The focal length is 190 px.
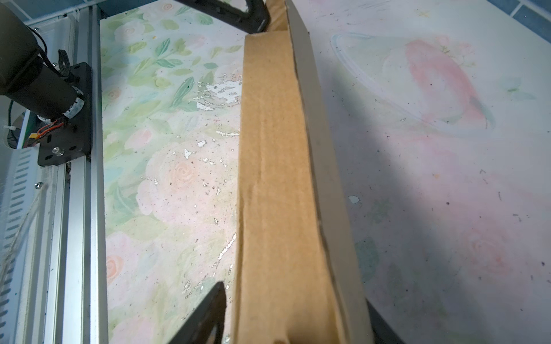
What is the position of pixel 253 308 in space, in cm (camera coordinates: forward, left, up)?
(6.4, 0.9, -4.0)

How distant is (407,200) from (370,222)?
0.177 feet

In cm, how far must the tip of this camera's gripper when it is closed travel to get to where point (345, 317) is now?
4.1

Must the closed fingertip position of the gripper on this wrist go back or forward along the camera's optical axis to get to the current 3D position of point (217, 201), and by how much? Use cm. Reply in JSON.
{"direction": "forward", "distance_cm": 15.5}

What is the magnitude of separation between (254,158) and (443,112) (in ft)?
1.03

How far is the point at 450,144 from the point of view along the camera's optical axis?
25.6 cm

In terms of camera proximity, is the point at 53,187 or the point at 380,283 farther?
the point at 53,187

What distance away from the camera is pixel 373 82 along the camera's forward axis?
30.4 centimetres

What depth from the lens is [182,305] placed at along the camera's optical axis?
0.685 feet

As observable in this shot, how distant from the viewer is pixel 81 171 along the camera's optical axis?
0.28m

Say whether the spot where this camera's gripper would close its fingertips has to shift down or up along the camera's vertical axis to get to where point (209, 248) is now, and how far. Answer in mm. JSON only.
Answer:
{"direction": "down", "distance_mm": 25}

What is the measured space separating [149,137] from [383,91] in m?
0.36

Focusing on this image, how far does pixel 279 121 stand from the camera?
0.323 ft

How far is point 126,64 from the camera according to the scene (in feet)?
1.20

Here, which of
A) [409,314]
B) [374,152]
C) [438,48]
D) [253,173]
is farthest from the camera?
[438,48]

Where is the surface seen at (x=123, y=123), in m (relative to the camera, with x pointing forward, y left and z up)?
(0.312, 0.253, 0.085)

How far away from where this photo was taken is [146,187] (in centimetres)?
26.6

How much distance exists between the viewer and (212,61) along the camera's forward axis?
13.73 inches

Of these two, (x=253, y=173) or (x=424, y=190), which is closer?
(x=253, y=173)

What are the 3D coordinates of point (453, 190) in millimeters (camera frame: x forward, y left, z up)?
(233, -207, -11)

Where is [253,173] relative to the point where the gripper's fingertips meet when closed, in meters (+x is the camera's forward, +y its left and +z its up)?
(-0.007, 0.011, 0.053)

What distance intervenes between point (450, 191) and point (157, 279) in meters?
0.36

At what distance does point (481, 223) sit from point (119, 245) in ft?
1.40

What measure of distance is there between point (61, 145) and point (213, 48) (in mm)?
281

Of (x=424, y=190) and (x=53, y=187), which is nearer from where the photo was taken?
(x=424, y=190)

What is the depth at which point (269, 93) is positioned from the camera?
107 mm

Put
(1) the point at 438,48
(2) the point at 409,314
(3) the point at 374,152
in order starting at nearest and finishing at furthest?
1. (2) the point at 409,314
2. (3) the point at 374,152
3. (1) the point at 438,48
